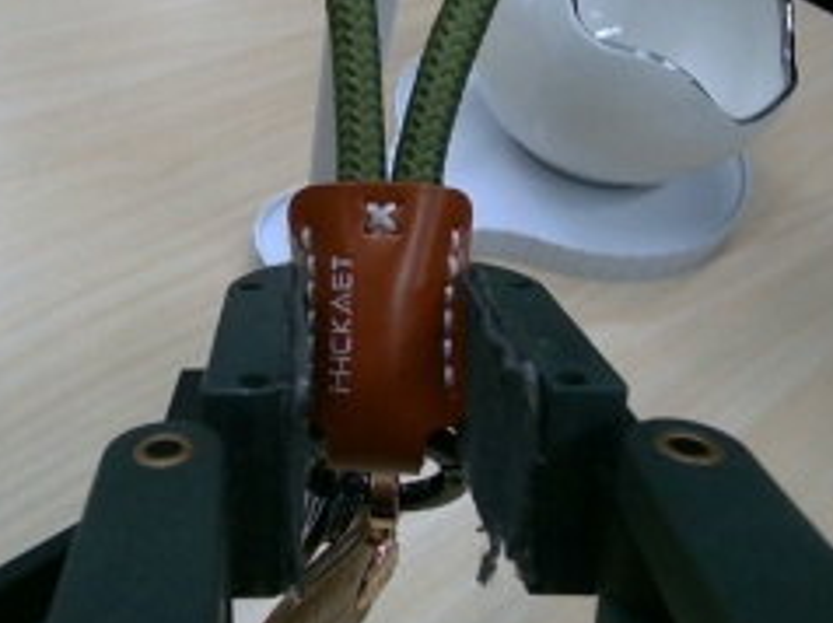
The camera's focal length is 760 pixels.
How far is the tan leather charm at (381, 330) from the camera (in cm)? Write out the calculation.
Actual size ≈ 3.3 cm
Edges: (381, 183), (381, 470)
Size in the image = 470 - 183 = 287 px
Depth = focal length · actual size / size in the image = 760 · 3.3 / 287 = 8.7 cm
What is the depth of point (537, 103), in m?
0.296
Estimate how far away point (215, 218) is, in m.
0.320
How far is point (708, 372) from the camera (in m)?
0.291
